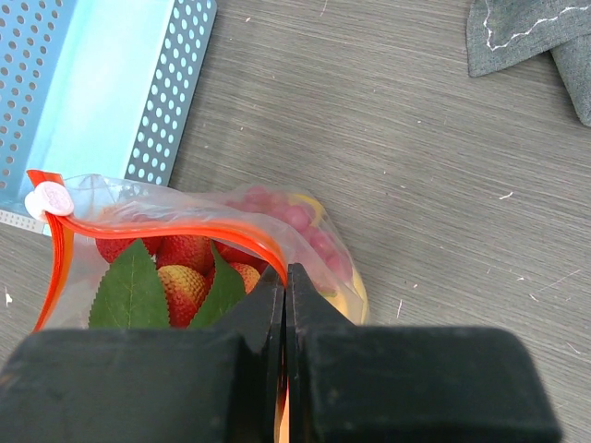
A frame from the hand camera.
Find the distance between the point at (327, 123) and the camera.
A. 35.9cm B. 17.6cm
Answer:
A
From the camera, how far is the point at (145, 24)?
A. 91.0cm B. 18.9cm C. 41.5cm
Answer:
C
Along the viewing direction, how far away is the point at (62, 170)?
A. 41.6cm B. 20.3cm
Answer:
A
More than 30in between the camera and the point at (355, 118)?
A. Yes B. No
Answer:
B
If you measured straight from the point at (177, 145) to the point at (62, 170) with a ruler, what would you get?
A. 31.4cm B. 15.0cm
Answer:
B
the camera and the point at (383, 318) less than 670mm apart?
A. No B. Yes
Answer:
B
